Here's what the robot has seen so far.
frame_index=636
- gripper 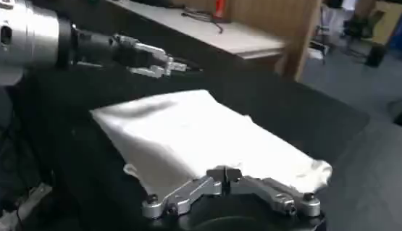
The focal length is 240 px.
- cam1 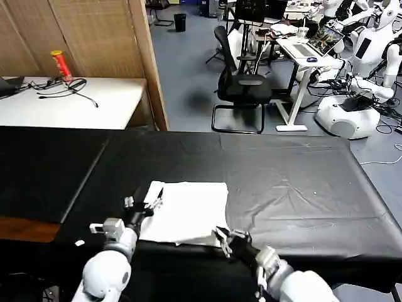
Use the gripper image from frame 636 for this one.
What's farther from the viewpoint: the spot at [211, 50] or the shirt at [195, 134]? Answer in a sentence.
Of the spot at [211, 50] and the shirt at [195, 134], the one farther from the camera is the spot at [211, 50].
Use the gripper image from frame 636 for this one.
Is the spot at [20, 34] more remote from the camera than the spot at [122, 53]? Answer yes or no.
No
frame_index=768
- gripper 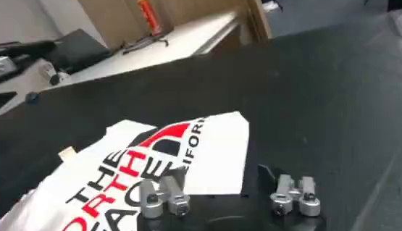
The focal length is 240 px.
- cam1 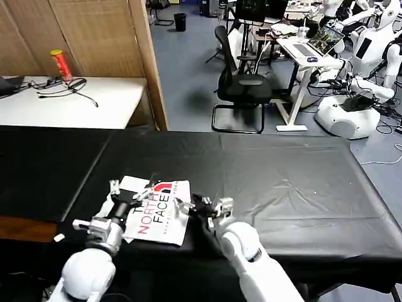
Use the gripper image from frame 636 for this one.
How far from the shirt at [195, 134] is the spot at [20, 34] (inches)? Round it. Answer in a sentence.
The actual distance between the spot at [20, 34] and the shirt at [195, 134] is close to 9 inches.
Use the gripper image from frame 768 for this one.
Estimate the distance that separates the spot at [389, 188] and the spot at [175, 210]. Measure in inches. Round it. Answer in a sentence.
The straight-line distance between the spot at [389, 188] and the spot at [175, 210] is 6 inches.
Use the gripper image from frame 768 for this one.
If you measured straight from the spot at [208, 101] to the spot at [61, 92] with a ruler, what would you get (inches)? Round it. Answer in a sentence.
The spot at [61, 92] lies at a distance from the spot at [208, 101] of about 36 inches.
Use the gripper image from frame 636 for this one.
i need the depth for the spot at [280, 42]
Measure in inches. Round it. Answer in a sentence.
The distance between the lens and the spot at [280, 42] is 47 inches.
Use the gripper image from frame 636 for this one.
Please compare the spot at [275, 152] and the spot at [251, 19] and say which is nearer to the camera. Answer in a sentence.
Of the two, the spot at [275, 152] and the spot at [251, 19], the one nearest the camera is the spot at [275, 152].
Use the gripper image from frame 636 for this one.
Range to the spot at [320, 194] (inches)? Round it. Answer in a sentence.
The depth of the spot at [320, 194] is 12 inches.
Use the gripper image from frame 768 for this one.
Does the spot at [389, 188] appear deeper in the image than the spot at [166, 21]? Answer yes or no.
No
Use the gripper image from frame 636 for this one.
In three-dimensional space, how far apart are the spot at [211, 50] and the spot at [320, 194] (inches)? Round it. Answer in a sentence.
As the crow flies, the spot at [211, 50] to the spot at [320, 194] is 25 inches.
